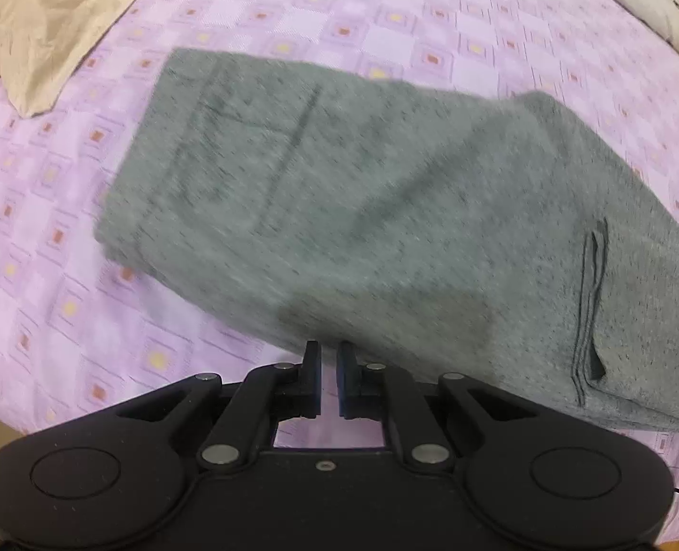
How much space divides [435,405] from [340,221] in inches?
3.94

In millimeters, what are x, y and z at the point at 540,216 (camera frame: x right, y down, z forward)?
(115, -33, 179)

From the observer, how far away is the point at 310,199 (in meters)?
0.17

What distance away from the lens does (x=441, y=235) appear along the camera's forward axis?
17.0cm

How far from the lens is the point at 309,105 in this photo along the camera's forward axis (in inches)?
7.31

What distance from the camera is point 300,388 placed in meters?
0.10

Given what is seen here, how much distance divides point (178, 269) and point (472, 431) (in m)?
0.14

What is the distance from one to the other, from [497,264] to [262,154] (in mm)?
134

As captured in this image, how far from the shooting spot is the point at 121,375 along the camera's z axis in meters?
0.17

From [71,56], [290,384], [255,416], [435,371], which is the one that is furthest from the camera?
[71,56]

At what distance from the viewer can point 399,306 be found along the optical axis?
0.514ft

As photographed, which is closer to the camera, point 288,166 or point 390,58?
point 288,166

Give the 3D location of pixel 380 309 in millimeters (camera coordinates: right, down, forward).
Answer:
(18, 15, 154)

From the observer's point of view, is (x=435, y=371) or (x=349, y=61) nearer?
(x=435, y=371)

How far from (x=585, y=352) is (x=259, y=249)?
0.601 ft

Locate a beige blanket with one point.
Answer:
[23, 28]

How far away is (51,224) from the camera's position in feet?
0.60

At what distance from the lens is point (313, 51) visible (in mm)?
222
